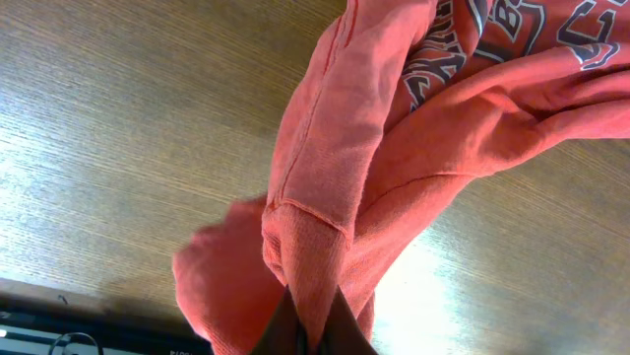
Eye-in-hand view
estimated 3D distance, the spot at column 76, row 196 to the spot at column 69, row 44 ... 10.7 cm.
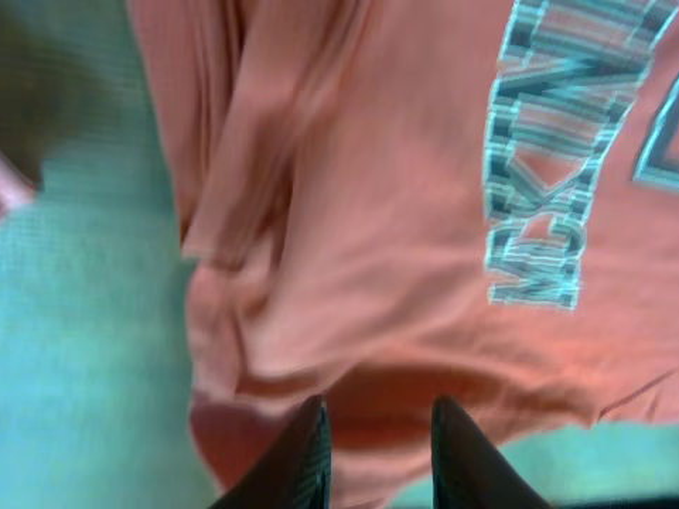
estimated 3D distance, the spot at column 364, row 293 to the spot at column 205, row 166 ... 7.3 cm.
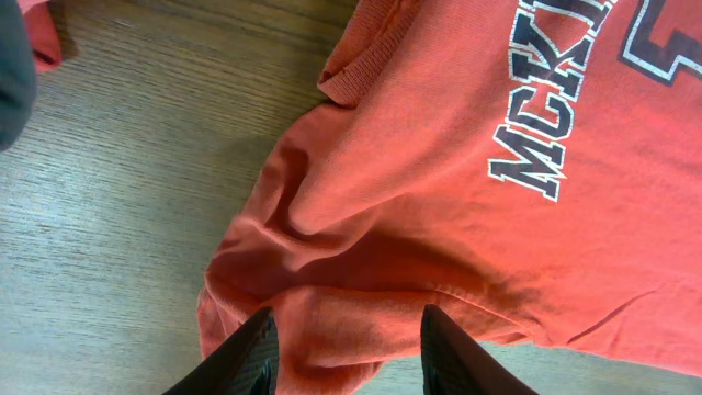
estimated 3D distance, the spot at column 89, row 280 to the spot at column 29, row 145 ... 8.0 cm.
